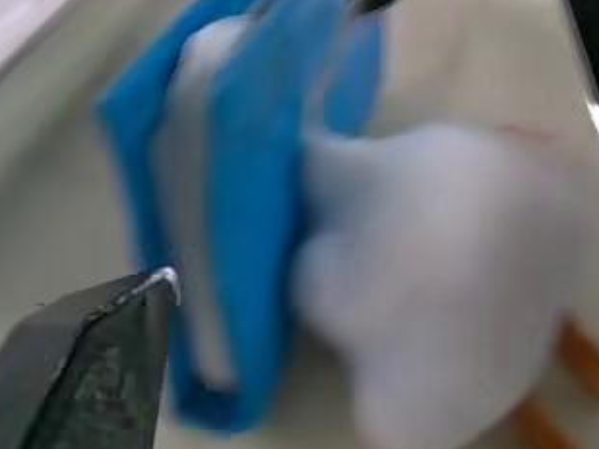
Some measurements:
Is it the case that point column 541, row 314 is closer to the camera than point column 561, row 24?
Yes.
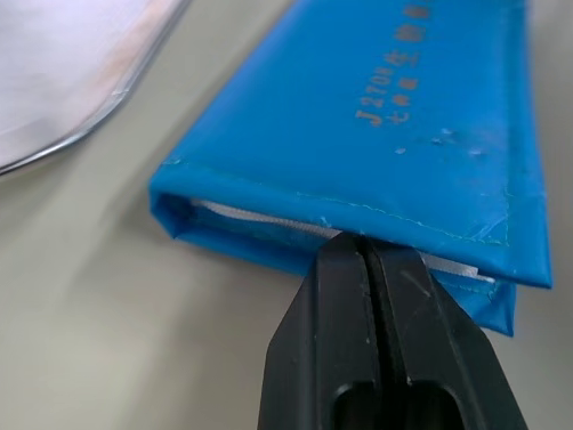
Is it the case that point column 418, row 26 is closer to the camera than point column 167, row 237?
No.
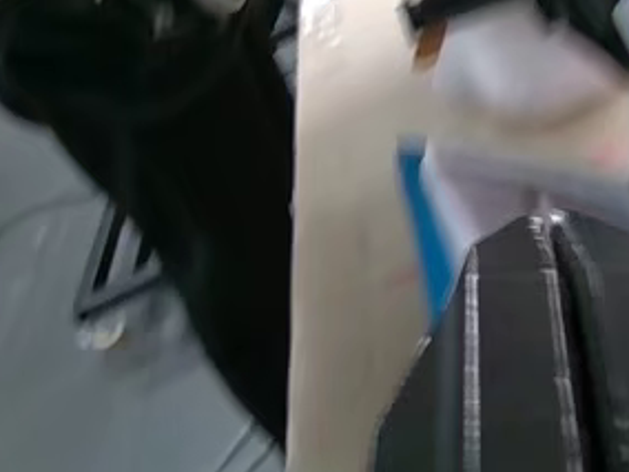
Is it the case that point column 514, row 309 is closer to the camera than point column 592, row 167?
Yes.
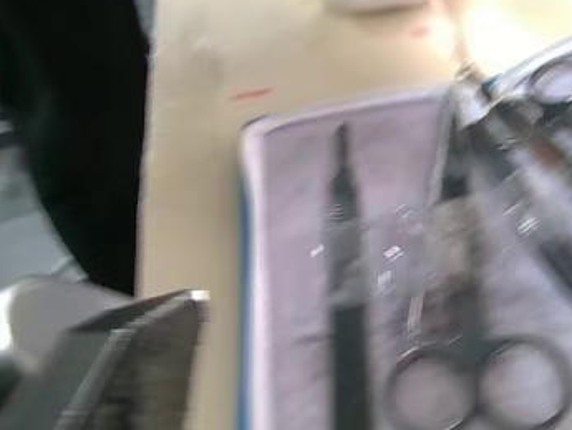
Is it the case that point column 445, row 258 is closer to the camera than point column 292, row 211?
Yes.
